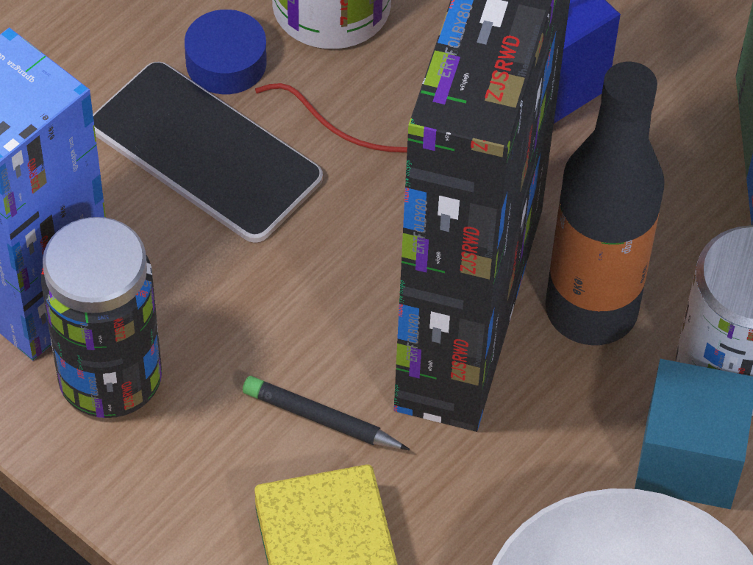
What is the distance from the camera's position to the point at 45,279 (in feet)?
4.717

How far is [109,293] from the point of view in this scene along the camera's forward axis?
1413mm

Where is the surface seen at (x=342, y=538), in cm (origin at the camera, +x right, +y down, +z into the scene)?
(-2.0, 15.0, 145.1)

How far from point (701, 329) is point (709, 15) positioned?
0.318 m

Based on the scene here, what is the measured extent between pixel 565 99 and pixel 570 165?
0.631 ft

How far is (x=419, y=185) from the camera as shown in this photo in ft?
4.344

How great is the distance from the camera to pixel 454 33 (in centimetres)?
131.6

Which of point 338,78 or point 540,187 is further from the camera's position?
point 338,78

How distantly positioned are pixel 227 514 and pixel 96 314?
15.5 cm

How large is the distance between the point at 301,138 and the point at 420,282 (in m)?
0.271

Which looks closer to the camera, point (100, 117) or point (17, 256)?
point (17, 256)

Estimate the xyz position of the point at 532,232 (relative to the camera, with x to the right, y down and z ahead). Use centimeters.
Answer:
(10.0, -3.2, 157.8)

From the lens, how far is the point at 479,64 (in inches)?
51.37

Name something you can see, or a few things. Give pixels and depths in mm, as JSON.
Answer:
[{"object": "bottle", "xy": [607, 215], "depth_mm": 1442}, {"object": "marker", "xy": [319, 413], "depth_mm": 1515}]

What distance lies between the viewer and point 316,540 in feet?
4.755

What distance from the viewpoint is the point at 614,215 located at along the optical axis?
144.1 cm

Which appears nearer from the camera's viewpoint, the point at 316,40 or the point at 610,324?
the point at 610,324

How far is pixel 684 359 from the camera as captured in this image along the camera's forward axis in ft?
4.982
